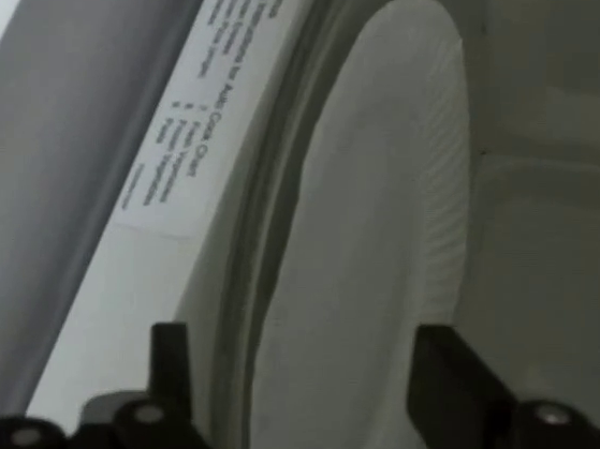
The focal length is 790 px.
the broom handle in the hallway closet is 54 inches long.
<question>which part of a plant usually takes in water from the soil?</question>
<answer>the roots usually take in water from the soil.</answer>
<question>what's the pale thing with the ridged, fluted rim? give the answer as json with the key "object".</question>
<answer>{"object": "plate"}</answer>
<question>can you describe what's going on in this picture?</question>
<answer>it's a dim, tilted view from a robot's gripper, with its dark fingers at the bottom edge. a pale plate with a ridged rim sits in the middle, next to a light-coloured edge with a printed label on it. the surfaces around it are mostly grey and plain.</answer>
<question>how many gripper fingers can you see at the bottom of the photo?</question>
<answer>there are two gripper fingers showing.</answer>
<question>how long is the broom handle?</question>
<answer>the broom handle is 54 inches long.</answer>
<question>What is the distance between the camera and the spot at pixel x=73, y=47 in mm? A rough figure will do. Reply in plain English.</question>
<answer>The spot at pixel x=73, y=47 has a depth from the camera of 201 millimetres.</answer>
